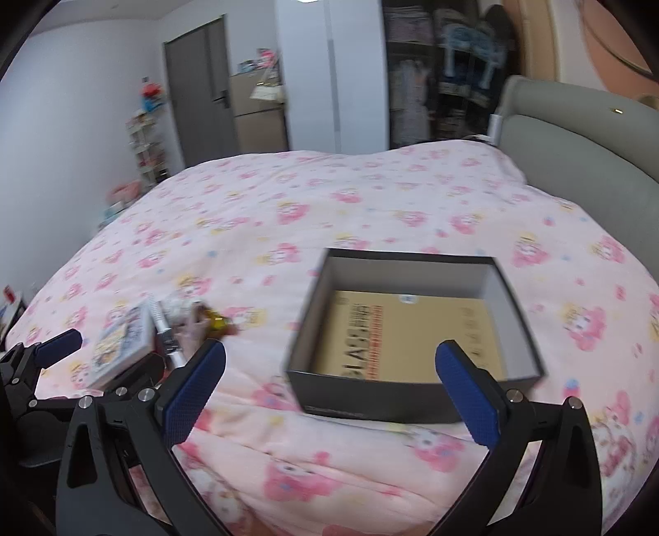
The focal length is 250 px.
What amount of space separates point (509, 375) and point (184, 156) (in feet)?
11.35

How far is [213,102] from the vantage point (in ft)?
6.94

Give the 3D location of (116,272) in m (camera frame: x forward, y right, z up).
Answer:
(0.551, -0.618, -0.011)

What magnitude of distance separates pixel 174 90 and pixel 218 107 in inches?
28.04

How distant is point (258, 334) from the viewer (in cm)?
40.4

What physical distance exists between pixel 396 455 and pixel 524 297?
0.36 meters

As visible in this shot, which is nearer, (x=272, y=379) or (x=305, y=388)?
(x=305, y=388)

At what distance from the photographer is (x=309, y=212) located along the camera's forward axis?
2.240ft

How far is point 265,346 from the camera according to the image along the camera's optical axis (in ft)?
1.25

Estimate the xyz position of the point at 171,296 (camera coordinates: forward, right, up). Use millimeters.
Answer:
(443, -318, -56)

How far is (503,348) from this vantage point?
0.30m

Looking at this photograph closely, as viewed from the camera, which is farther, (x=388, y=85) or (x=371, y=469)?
(x=388, y=85)

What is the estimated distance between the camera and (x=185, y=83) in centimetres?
195.5

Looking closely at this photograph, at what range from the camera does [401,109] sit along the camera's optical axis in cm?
162.3

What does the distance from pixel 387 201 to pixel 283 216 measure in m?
0.31

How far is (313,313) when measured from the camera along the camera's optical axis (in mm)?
355

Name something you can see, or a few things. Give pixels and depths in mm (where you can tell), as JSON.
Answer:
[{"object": "yellow printed sheet", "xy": [412, 334], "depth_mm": 365}, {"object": "white-strapped watch", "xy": [167, 334], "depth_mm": 365}, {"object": "dark open box", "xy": [313, 330], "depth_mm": 354}, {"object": "grey headboard", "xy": [577, 157]}, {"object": "cartoon notebook", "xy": [120, 342]}]

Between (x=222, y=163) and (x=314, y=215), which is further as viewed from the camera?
(x=222, y=163)
